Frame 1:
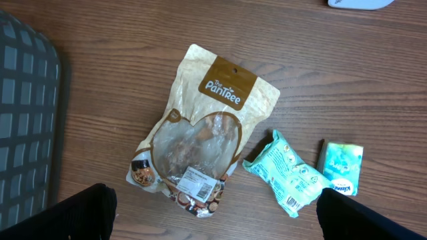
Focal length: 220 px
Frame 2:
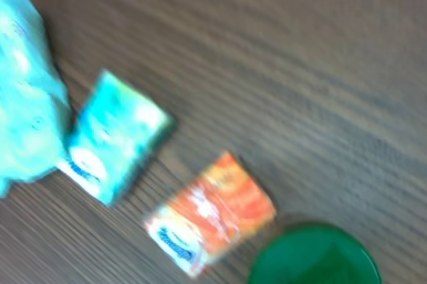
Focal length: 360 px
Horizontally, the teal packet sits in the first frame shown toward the right.
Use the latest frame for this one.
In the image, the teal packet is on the left.
